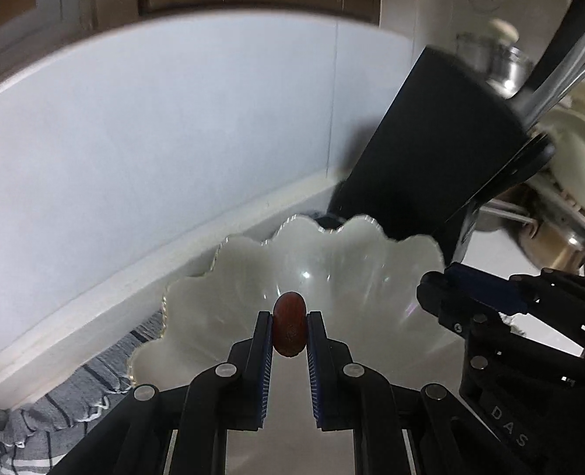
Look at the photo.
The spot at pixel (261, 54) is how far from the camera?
18.7 centimeters
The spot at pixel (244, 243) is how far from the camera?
22.2 centimeters
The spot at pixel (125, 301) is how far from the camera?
20.4 centimeters
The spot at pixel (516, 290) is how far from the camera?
10.2 centimeters
